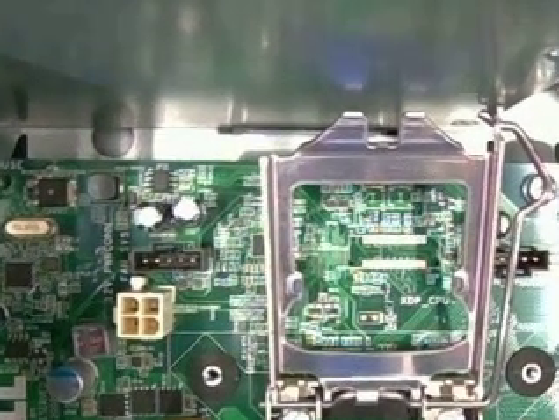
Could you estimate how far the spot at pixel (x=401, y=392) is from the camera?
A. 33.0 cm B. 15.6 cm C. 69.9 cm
B.
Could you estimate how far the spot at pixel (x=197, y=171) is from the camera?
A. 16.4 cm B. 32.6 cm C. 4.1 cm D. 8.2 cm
A.
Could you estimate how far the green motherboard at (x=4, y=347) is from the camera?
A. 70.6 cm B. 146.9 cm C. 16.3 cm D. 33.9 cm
C.
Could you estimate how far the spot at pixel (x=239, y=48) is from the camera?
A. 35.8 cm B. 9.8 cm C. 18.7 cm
B.
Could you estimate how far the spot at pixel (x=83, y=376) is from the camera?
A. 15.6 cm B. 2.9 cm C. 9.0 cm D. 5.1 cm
A.
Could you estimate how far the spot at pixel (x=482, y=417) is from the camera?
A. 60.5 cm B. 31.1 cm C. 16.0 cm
C.
